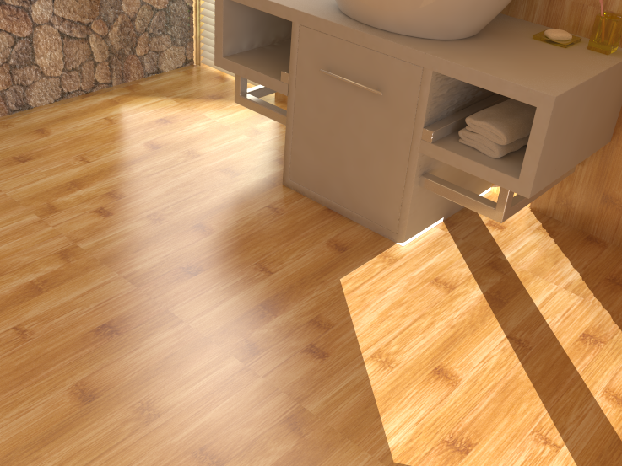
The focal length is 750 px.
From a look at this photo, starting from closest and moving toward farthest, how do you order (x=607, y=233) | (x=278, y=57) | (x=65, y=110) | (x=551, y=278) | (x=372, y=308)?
(x=372, y=308)
(x=551, y=278)
(x=607, y=233)
(x=278, y=57)
(x=65, y=110)

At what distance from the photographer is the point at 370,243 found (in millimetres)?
2159

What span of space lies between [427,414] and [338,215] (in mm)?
818

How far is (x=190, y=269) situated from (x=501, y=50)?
993 millimetres

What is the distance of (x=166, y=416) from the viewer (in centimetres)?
155

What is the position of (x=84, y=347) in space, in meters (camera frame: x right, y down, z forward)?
(-0.51, 0.26, 1.70)

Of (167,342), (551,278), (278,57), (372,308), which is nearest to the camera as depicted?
(167,342)

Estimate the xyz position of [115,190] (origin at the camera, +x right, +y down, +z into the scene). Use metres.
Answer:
(-0.60, -0.13, 2.31)

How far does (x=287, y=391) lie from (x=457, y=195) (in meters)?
0.72

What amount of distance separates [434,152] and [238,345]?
72 cm

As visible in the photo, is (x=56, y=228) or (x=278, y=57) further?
(x=278, y=57)

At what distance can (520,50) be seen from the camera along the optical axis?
193cm

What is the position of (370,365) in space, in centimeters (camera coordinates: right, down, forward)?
(14, 30, 172)

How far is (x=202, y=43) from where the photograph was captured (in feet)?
10.5

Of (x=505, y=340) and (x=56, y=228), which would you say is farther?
(x=56, y=228)

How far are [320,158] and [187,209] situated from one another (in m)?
0.42

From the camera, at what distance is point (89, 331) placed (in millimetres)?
1751

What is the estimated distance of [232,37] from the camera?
2.38 meters

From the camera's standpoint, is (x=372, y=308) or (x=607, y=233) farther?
(x=607, y=233)

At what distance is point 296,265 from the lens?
204cm

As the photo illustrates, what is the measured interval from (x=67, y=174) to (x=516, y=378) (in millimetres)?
1487

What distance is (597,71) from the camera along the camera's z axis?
184 cm

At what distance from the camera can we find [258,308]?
187cm
